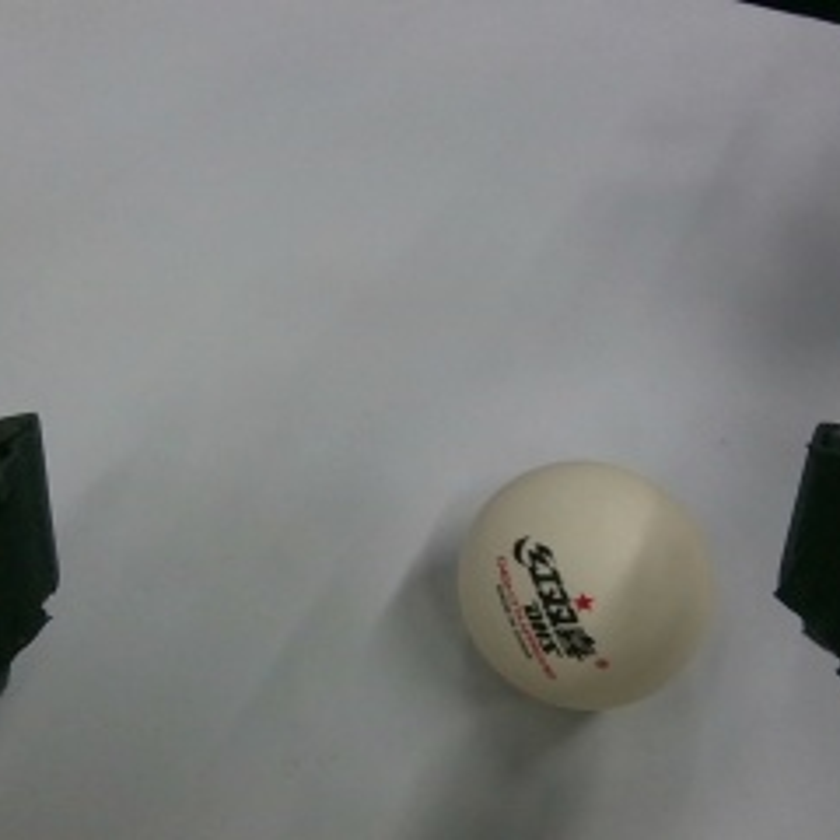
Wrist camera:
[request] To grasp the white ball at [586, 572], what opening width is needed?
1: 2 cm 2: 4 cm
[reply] 2
